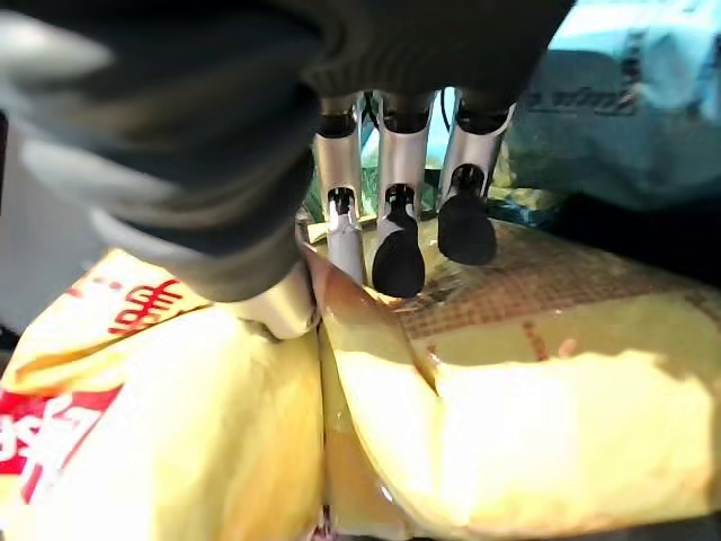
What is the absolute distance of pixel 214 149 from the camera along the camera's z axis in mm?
45

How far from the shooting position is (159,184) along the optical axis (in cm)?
4.5

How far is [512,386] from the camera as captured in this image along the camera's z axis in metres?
0.08

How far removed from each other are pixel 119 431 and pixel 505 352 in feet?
0.28

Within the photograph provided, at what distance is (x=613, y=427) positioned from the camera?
0.07 meters

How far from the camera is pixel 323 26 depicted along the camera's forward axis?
0.05 metres

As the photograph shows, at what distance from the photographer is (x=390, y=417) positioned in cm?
7.8

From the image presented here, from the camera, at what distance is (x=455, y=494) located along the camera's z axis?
7.1 centimetres

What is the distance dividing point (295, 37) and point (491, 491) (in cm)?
8.3

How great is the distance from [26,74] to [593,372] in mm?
107

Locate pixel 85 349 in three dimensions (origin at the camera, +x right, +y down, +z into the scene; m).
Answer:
(-0.064, 0.015, 0.088)

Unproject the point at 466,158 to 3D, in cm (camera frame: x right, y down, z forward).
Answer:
(3.8, -3.9, 10.8)

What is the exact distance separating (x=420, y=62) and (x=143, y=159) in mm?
46

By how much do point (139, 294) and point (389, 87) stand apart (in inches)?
3.18

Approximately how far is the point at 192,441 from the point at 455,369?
60mm

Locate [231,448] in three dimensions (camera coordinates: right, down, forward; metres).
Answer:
(-0.023, 0.033, 0.073)

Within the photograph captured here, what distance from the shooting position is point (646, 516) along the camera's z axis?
0.210 feet

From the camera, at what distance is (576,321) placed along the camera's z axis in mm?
89
